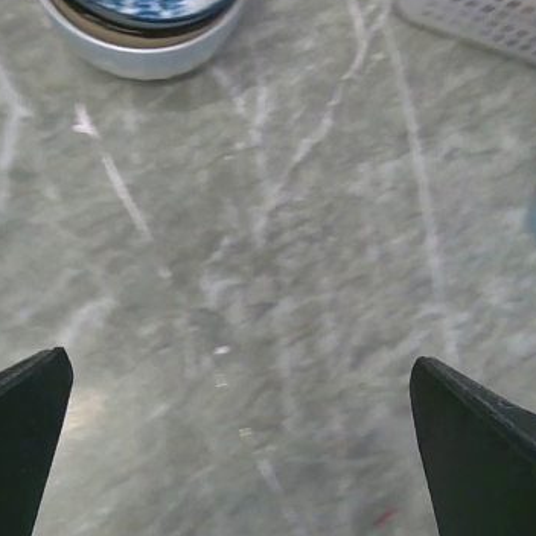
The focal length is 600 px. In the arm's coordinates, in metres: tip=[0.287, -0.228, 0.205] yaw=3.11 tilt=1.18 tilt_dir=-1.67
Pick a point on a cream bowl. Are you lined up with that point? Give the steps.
Cream bowl: at (139, 64)
Where the gripper would land if lowered vertically: (193, 427)
Offset right in the picture: about -0.042 m
Offset up in the picture: about 0.187 m
Picture right, in the arm's axes = (cos(yaw), sin(yaw)) = (cos(3.11), sin(3.11)) = (-1.000, 0.032)
Picture up, in the arm's axes = (-sin(yaw), cos(yaw)) = (-0.032, -1.000)
Move = offset right * picture right + offset up * picture up = -0.042 * (-1.000, 0.032) + 0.187 * (-0.032, -1.000) = (0.036, -0.188) m
New position = tip + move = (0.287, -0.228) + (0.036, -0.188) = (0.323, -0.416) m
Length of the move = sqrt(0.036^2 + (-0.188)^2) = 0.191 m
Lined up (within 0.02 m)? 0.191 >= 0.02, so no
